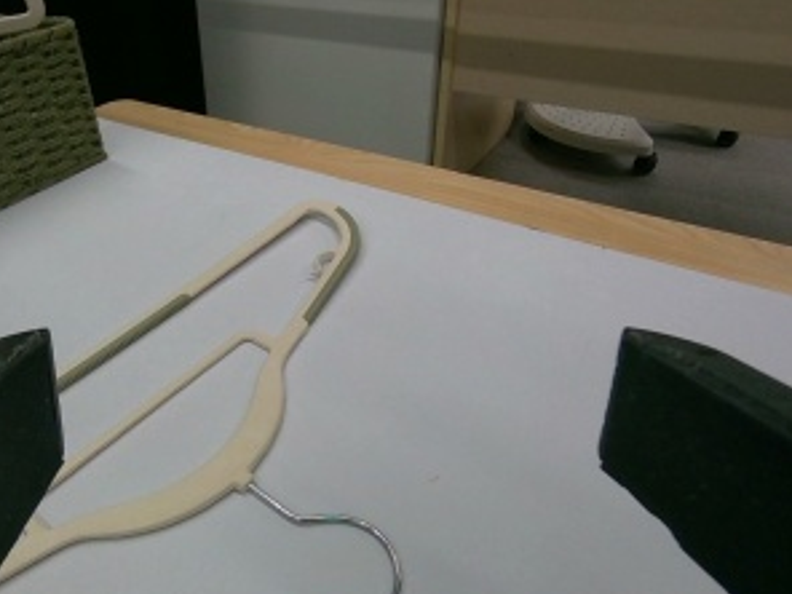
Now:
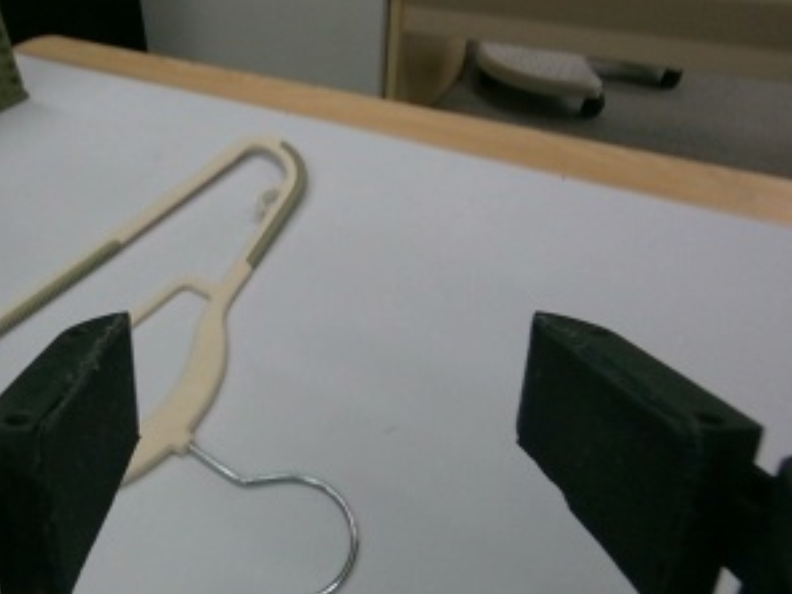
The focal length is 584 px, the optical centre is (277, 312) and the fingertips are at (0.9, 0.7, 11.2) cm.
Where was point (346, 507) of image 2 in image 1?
[391, 549]
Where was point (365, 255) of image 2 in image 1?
[413, 316]
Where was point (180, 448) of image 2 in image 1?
[241, 486]
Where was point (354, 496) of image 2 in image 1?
[398, 539]
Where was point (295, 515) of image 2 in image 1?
[343, 554]
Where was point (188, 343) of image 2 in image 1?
[249, 391]
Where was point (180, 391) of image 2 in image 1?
[242, 435]
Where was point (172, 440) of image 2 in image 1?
[234, 478]
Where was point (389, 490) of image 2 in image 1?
[431, 536]
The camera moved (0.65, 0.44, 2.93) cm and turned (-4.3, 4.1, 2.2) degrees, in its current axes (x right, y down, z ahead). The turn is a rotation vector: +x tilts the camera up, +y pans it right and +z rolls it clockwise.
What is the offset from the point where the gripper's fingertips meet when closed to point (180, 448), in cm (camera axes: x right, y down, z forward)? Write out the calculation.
Same point in image 1: (241, 486)
Lens distortion: small
With the camera's turn undone = (241, 486) rotated by (4.3, -4.1, -2.2) degrees = (206, 442)
Parallax in x = 206 - 180 = 26 px
Pixels from centre = 206 - 277 = -71 px
Depth = (focal length · move right - pixels from centre · move ahead) / parallax = (584 · 0.65 - (-71) · 2.93) / 26 = (379.6 - (-208.03)) / 26 = 587.63 / 26 = 22.6 cm
Right of the camera = (x - centre x) · depth / focal length = (180 - 277) · 22.6 / 584 = -3.8 cm
Down from the camera = (y - centre y) · depth / focal length = (448 - 312) · 22.6 / 584 = 5.3 cm
From the fingertips = (right, down, depth) - fingertips = (-3.8, 5.3, 22.6) - (0.9, 0.7, 11.2) = (-4.7, 4.6, 11.4) cm
Between the fingers? no
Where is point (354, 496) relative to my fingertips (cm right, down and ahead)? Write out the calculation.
Same point in image 1: (398, 539)
Lens distortion: small
With the camera's turn undone = (398, 539) rotated by (4.3, -4.1, -2.2) degrees = (360, 484)
Parallax in y = 484 - 496 = -12 px
Pixels from centre = 484 - 312 = 172 px
Depth = (focal length · move down - pixels from centre · move ahead) / parallax = (584 · 0.44 - 172 · 2.93) / (-12) = (256.96 - 503.96) / (-12) = -247 / (-12) = 20.6 cm
Right of the camera = (x - centre x) · depth / focal length = (354 - 277) · 20.6 / 584 = 2.7 cm
Down from the camera = (y - centre y) · depth / focal length = (496 - 312) · 20.6 / 584 = 6.5 cm
From the fingertips = (right, down, depth) - fingertips = (2.7, 6.5, 20.6) - (0.9, 0.7, 11.2) = (1.8, 5.8, 9.4) cm
Between the fingers? no
